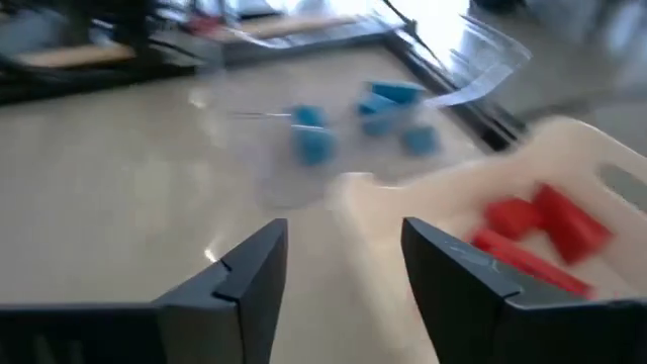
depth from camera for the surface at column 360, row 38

around 511 millimeters

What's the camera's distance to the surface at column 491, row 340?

around 63 millimeters

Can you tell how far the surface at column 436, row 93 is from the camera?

around 405 millimeters

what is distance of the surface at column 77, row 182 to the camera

around 325 millimeters

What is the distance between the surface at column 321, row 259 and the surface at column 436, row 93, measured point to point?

around 265 millimeters

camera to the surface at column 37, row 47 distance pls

around 520 millimeters

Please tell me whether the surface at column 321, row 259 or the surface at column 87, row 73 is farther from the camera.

the surface at column 87, row 73

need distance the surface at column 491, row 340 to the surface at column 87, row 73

around 562 millimeters

